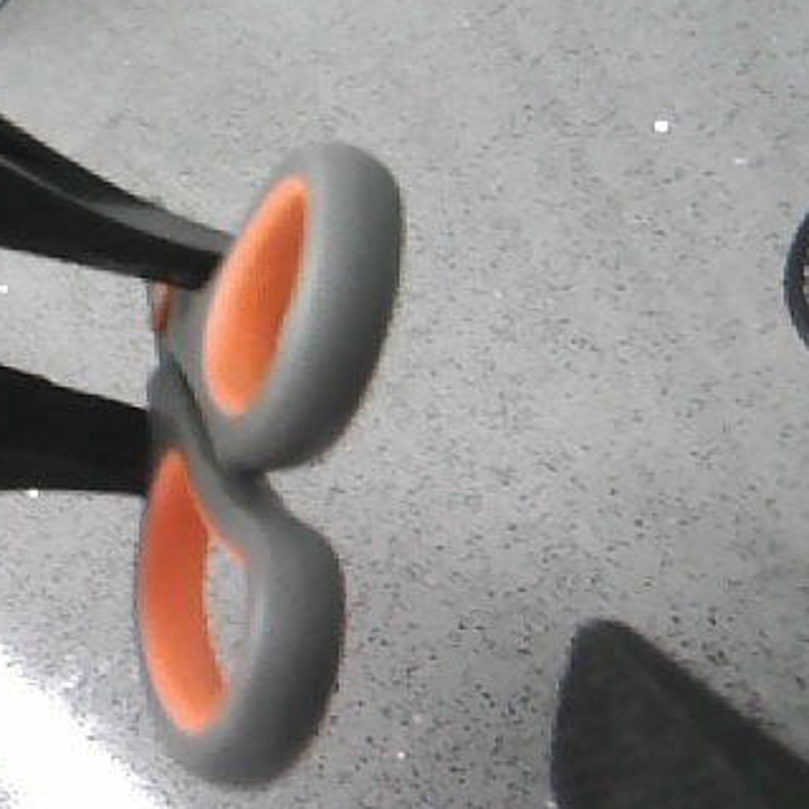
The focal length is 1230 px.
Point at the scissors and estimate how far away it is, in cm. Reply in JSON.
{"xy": [236, 347], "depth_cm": 16.2}
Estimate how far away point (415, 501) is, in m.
0.47
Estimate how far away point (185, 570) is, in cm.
17.6
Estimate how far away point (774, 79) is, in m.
0.50
